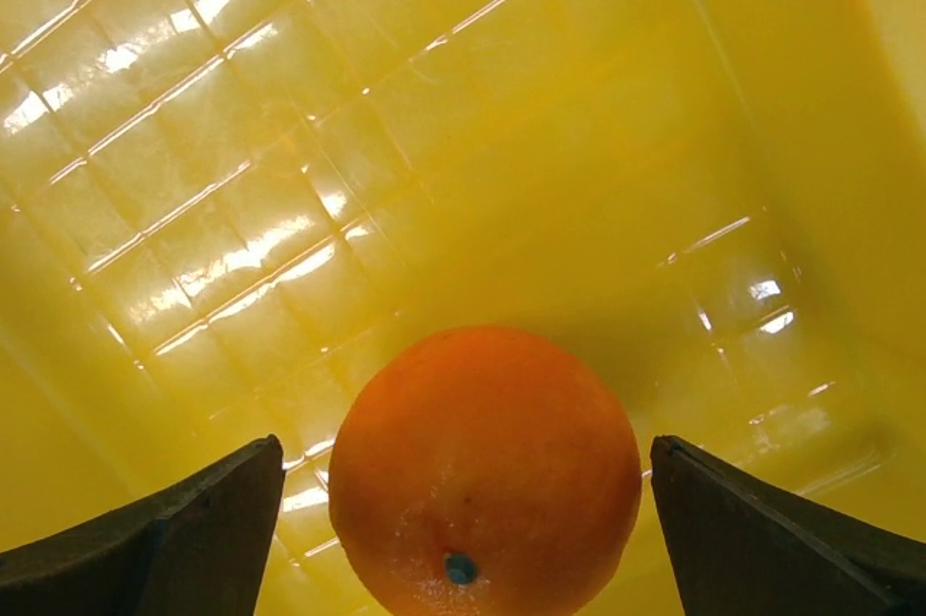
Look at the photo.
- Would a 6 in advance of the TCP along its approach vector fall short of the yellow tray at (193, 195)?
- no
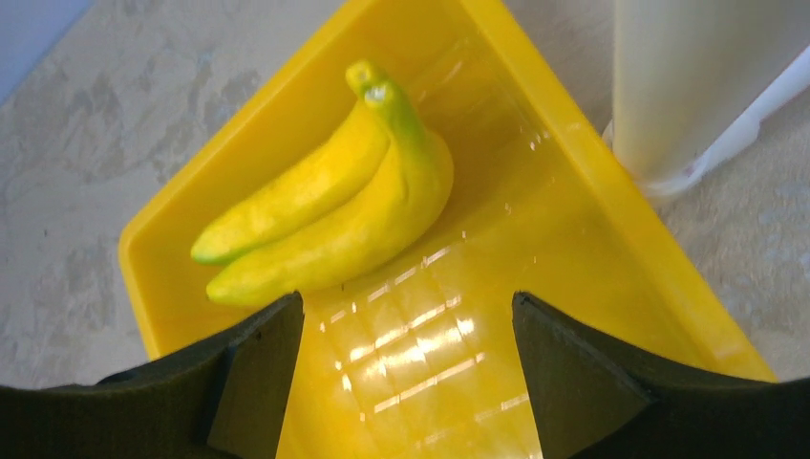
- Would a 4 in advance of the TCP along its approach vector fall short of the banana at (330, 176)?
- no
